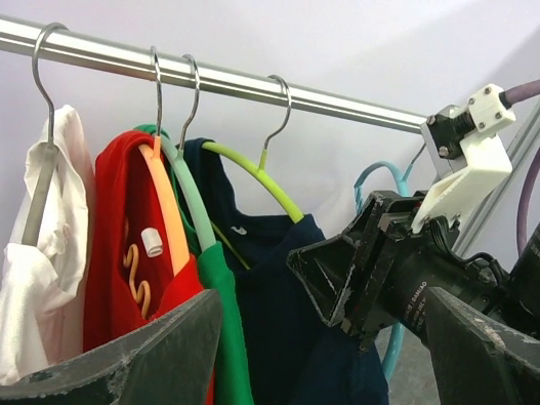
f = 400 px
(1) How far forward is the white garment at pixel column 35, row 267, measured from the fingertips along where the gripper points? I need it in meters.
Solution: Approx. 0.029 meters.
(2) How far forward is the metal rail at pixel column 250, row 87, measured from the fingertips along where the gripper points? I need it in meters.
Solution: Approx. 0.210 meters.
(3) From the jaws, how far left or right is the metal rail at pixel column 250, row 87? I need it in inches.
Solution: Estimate: 2.2 inches left.
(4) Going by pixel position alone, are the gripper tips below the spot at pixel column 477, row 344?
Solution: No.
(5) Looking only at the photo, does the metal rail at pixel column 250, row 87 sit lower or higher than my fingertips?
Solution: The metal rail at pixel column 250, row 87 is higher in the photo.
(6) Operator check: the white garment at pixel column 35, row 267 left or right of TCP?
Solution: The answer is left.
